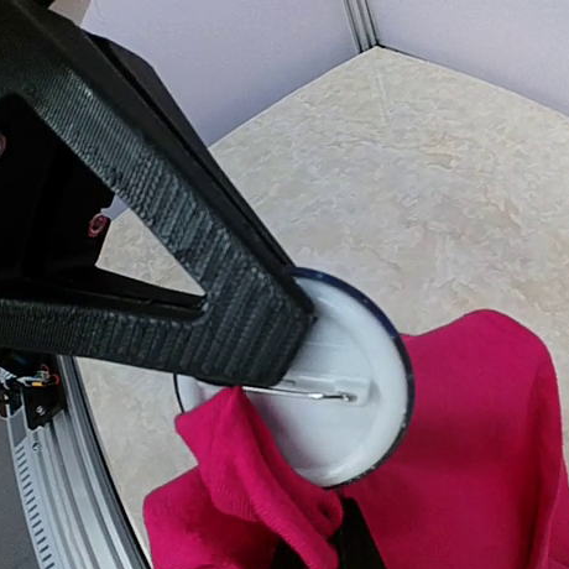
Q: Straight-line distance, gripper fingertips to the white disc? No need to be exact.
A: approx 2 inches
